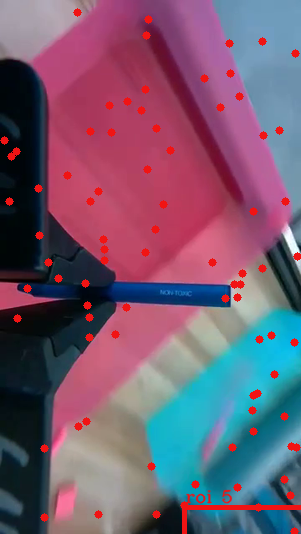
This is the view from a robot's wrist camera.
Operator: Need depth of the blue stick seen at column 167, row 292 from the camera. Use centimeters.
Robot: 9
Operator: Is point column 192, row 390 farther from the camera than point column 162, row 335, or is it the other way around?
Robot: point column 192, row 390
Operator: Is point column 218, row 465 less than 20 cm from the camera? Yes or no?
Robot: no
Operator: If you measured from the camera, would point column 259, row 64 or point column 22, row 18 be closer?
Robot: point column 22, row 18
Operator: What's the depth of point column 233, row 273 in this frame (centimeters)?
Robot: 22
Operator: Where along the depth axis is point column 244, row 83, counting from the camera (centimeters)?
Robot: 23
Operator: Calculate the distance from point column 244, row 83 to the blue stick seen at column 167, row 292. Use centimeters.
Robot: 23
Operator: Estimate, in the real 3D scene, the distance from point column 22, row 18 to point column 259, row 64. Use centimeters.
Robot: 19
